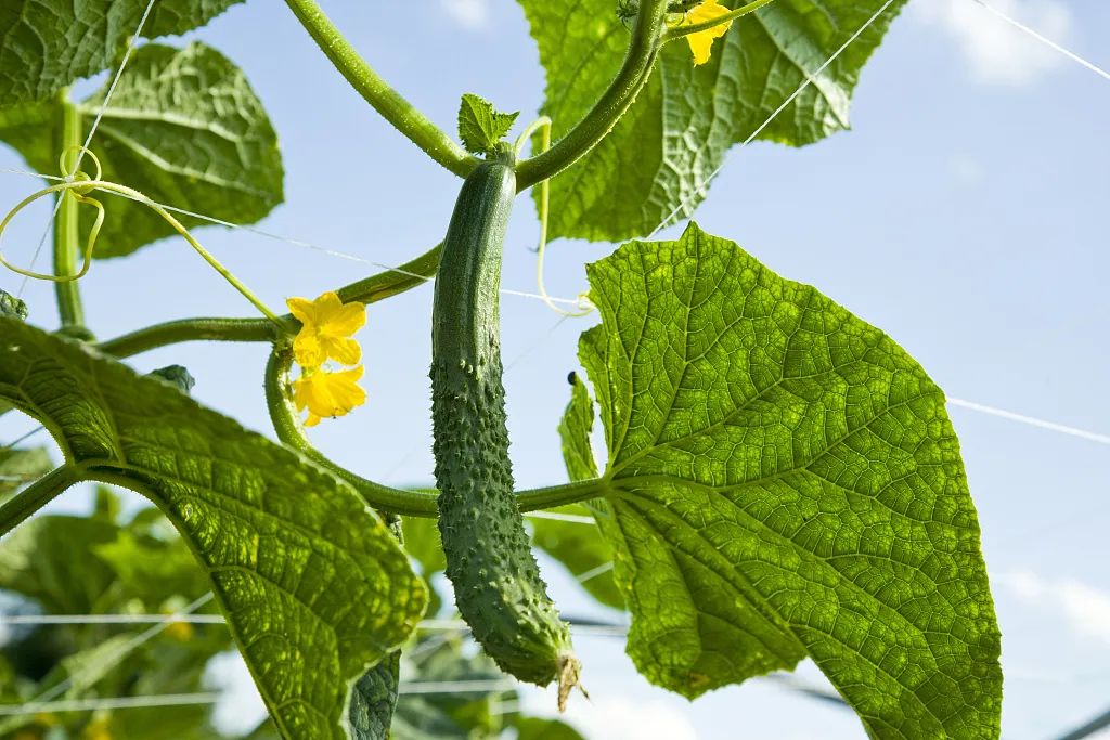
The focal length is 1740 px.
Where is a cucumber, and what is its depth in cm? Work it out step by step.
Location: (486, 445)
Endpoints: (467, 179), (516, 676)
Apparent span = sqrt((516 - 467)^2 + (676 - 179)^2) = 499 px
Actual span ≈ 15.7 cm
Depth = focal length * actual span / apparent span = 1740 * 15.7 / 499 = 54.7 cm
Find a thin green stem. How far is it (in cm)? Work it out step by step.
Location: (268, 327)
Endpoints: (104, 351), (434, 271)
Apparent span = sqrt((434 - 104)^2 + (351 - 271)^2) = 340 px
Actual span ≈ 13.1 cm
Depth = focal length * actual span / apparent span = 1740 * 13.1 / 340 = 67.0 cm
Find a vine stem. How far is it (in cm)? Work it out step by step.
Location: (378, 491)
Endpoints: (272, 417), (595, 497)
Apparent span = sqrt((595 - 272)^2 + (497 - 417)^2) = 333 px
Actual span ≈ 12.3 cm
Depth = focal length * actual span / apparent span = 1740 * 12.3 / 333 = 64.3 cm
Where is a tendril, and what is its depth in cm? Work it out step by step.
Location: (543, 222)
Endpoints: (534, 122), (563, 315)
Apparent span = sqrt((563 - 534)^2 + (315 - 122)^2) = 195 px
Actual span ≈ 8.1 cm
Depth = focal length * actual span / apparent span = 1740 * 8.1 / 195 = 72.3 cm
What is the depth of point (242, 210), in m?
0.990
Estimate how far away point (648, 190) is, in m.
0.828
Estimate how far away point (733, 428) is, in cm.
66.2
